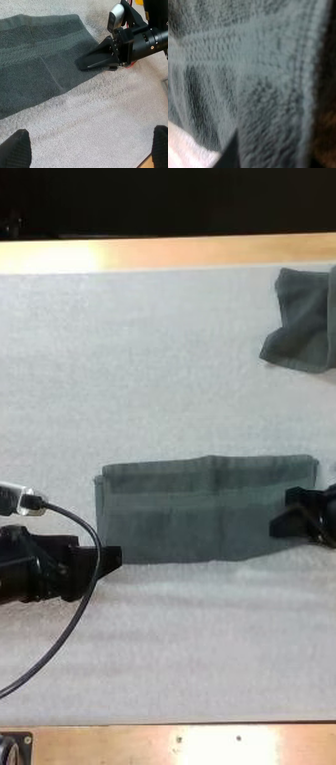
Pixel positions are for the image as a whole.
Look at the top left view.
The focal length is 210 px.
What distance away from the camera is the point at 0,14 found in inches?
13.10

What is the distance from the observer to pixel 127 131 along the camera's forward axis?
0.428 meters

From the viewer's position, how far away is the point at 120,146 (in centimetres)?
40.4

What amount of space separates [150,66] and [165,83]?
63 mm

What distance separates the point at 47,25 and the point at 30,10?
0.119 ft

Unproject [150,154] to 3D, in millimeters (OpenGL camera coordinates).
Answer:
(141, -148, -451)

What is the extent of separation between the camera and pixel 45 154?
30.6 centimetres

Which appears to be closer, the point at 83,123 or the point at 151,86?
the point at 83,123

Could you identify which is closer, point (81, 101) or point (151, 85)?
point (81, 101)

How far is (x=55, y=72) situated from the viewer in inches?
14.25

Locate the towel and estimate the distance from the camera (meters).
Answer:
[19,80], 0.316 meters

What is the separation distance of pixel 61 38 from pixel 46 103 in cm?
13.1

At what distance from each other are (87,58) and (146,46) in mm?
103

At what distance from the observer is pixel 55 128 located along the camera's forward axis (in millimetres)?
328

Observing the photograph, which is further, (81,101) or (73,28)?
(73,28)

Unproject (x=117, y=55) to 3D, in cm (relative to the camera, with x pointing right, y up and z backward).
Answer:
(5.5, 4.7, -35.5)

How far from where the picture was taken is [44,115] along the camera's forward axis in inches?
12.76

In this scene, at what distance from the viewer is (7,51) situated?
12.61 inches
